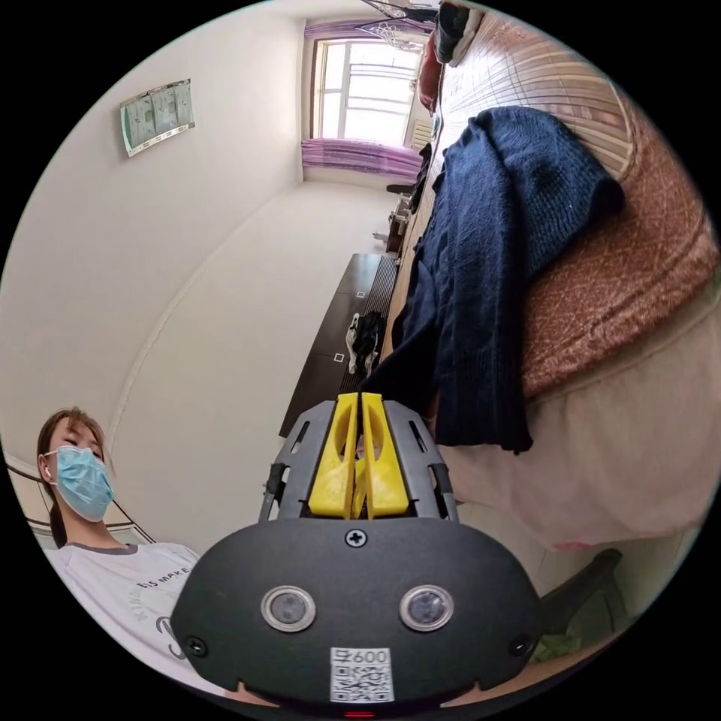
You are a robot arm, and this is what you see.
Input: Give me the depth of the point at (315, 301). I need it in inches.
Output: 110.0in
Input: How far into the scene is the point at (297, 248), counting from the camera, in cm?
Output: 327.3cm
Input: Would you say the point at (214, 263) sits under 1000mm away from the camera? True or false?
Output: false
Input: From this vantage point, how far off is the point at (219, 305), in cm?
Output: 269.3cm
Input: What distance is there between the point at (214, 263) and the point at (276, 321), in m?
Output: 2.052m
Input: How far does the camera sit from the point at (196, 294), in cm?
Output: 274.5cm
